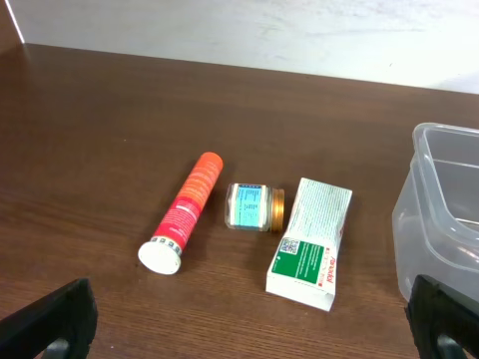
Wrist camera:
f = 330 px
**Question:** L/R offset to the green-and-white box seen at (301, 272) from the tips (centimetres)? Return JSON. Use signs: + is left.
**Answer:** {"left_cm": -3.5}

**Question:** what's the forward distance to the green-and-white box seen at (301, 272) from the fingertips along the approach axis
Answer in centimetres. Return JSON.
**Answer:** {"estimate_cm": 11.6}

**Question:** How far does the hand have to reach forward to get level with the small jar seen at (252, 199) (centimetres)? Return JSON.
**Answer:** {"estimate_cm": 17.7}

